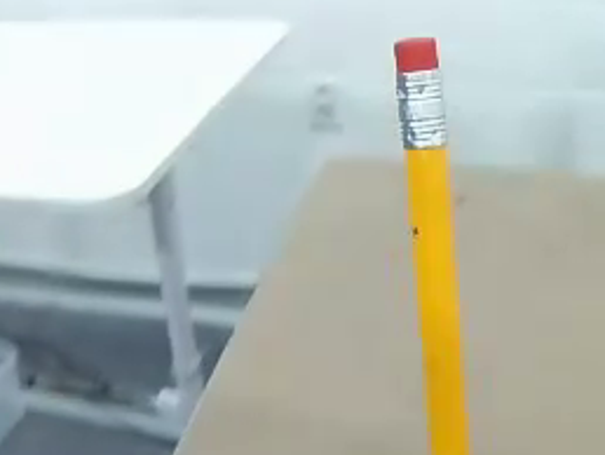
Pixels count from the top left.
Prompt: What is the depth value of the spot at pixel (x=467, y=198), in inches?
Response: 29.6 in or so.

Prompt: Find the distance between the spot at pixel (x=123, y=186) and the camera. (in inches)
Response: About 32.1 in.

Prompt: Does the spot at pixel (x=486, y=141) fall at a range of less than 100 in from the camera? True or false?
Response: True

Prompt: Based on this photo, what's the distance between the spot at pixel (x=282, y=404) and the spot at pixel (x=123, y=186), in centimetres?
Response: 36.2 cm

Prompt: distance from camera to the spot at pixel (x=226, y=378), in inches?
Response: 21.9 in or so.

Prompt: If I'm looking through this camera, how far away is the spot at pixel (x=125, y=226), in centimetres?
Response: 213.5 cm or so.

